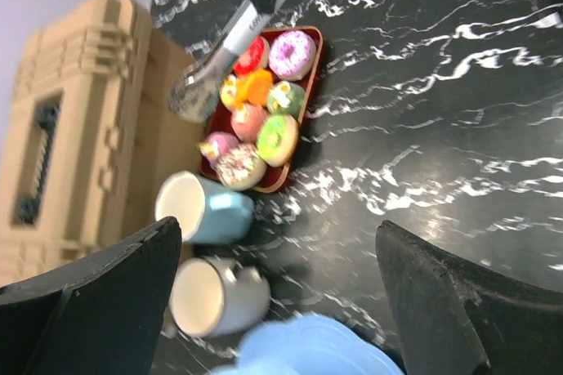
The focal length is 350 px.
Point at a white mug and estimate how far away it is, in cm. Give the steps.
Location: (221, 292)
Edge pixels: (219, 259), (219, 335)
Size in pixels = 335 - 259 = 76 px
Real size ≈ 8.5 cm
Distance from the camera = focal length * real size / size in pixels = 350 * 8.5 / 76 = 39.1 cm
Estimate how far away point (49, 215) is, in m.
0.38
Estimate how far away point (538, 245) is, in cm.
32.2
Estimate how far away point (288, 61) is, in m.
0.48
